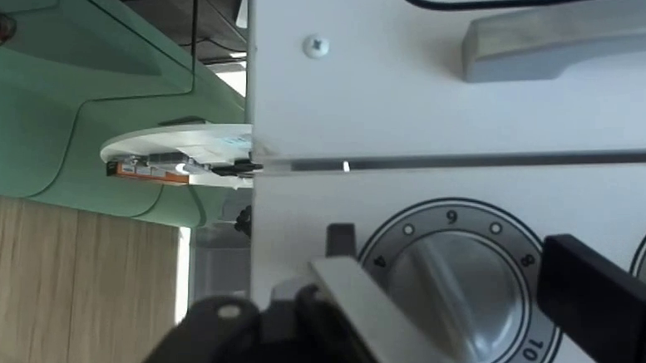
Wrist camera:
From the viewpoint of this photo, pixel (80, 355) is 2679 mm away.
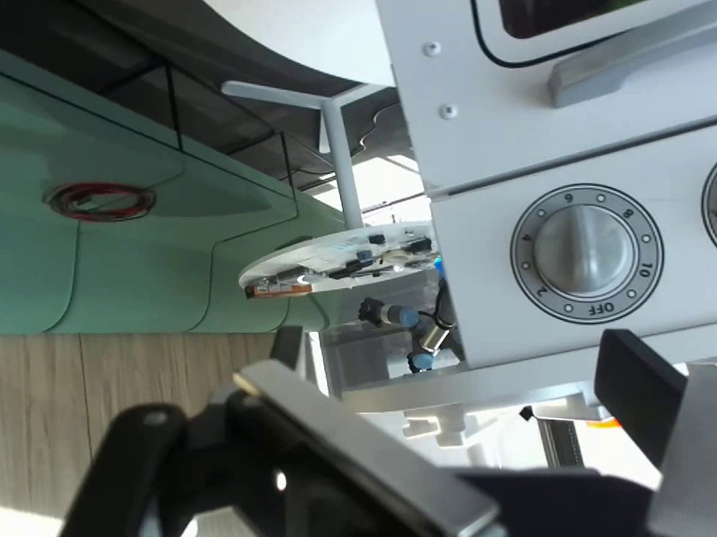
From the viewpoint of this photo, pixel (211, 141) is 2387 mm away.
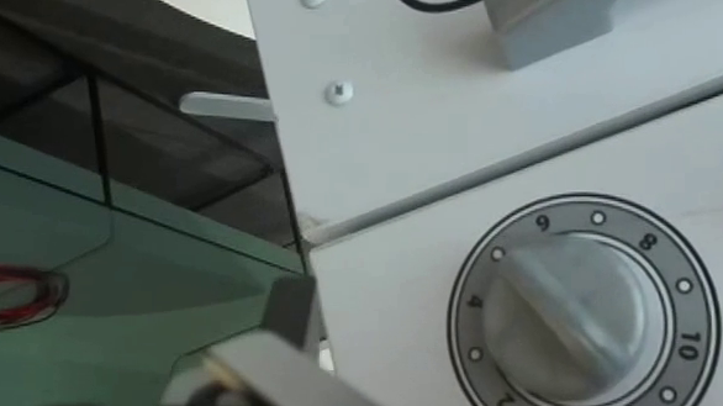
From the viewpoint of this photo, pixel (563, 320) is 187 mm away.
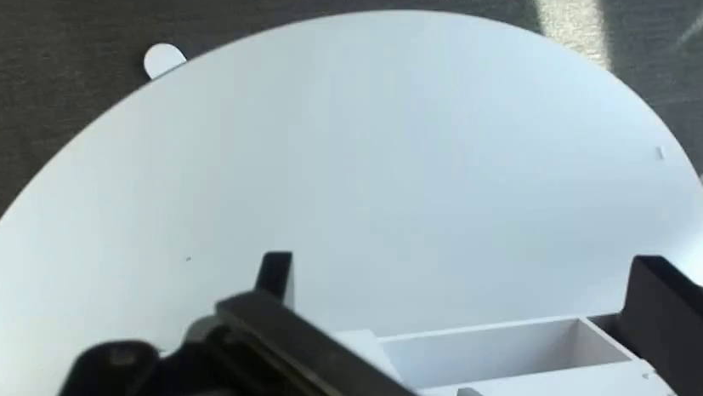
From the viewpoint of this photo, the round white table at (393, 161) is 663 mm away.
